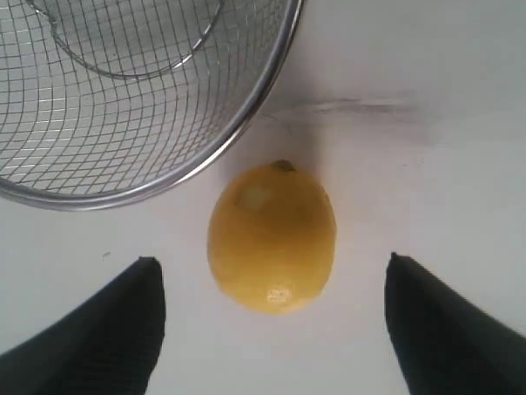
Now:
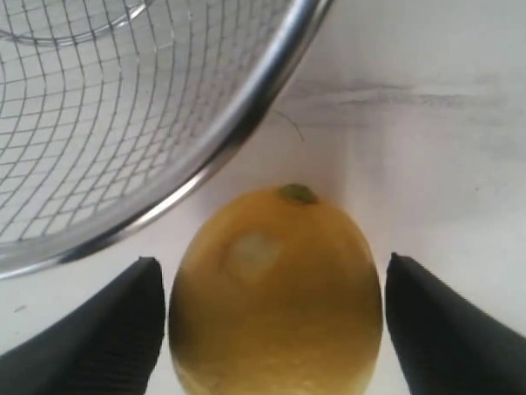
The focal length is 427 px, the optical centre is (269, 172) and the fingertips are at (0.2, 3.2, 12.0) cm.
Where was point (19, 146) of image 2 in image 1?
[118, 141]
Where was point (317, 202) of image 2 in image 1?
[294, 170]
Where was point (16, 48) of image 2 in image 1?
[113, 81]
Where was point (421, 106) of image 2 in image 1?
[365, 112]
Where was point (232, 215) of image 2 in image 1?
[245, 178]
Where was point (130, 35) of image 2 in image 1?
[182, 72]
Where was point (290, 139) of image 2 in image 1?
[283, 134]
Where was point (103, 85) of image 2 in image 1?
[166, 103]
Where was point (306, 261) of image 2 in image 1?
[285, 199]
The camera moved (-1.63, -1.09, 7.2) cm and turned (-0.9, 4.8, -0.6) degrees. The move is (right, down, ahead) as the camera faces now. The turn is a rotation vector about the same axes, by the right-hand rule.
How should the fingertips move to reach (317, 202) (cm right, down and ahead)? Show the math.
Same point in image 1: (294, 170)
Lens distortion: small
With the camera's turn undone = (294, 170) rotated by (0.9, -4.8, 0.6) degrees = (258, 163)
Disparity in x = 258 − 317 = -59 px
Pixels from centre = 258 − 269 = -11 px
Depth = (focal length × move right − pixels from centre × move ahead) ÷ disparity = (427 × (-1.63) − (-11) × 7.2) ÷ (-59) = (-696.01 − (-79.2)) ÷ (-59) = -616.81 ÷ (-59) = 10.5 cm
Right of the camera = (x − centre x) × depth ÷ focal length = (317 − 269) × 10.5 ÷ 427 = 1.2 cm
Down from the camera = (y − centre y) × depth ÷ focal length = (202 − 172) × 10.5 ÷ 427 = 0.7 cm
From the fingertips = (right, down, depth) − fingertips = (1.2, 0.7, 10.5) − (0.2, 3.2, 12.0) = (1.0, -2.5, -1.5) cm
Between the fingers? no
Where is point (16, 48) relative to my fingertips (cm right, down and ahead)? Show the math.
Same point in image 1: (113, 81)
Lens distortion: small
With the camera's turn undone = (113, 81) rotated by (0.9, -4.8, 0.6) degrees = (71, 69)
Disparity in x = 71 − 16 = 55 px
Pixels from centre = 71 − 269 = -198 px
Depth = (focal length × move right − pixels from centre × move ahead) ÷ disparity = (427 × (-1.63) − (-198) × 7.2) ÷ 55 = (-696.01 − (-1425.6)) ÷ 55 = 729.59 ÷ 55 = 13.3 cm
Right of the camera ≈ -7.7 cm
Down from the camera ≈ -3.8 cm
From the fingertips = (right, down, depth) − fingertips = (-7.7, -3.8, 13.3) − (0.2, 3.2, 12.0) = (-7.9, -7.0, 1.3) cm
Between the fingers? no
